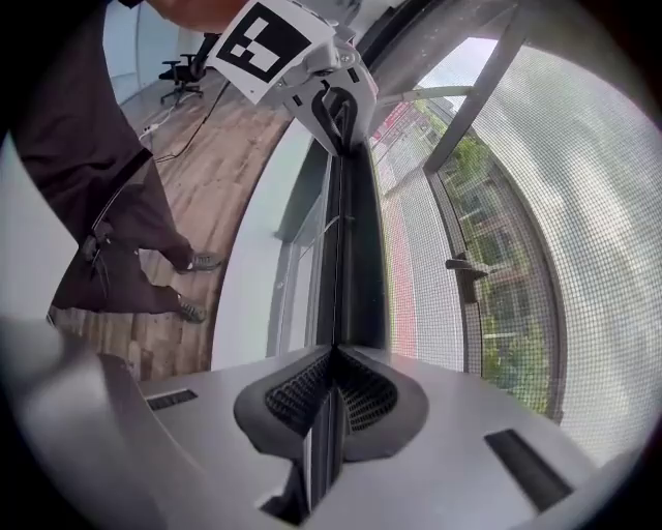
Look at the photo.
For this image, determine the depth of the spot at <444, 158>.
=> Around 35.8 centimeters
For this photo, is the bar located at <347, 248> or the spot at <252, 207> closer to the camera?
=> The bar located at <347, 248>
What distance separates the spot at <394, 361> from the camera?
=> Around 7.2 centimeters
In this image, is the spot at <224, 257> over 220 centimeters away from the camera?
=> No
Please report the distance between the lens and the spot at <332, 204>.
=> Around 15.4 centimeters
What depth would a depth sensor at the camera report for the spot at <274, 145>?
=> Around 135.2 centimeters
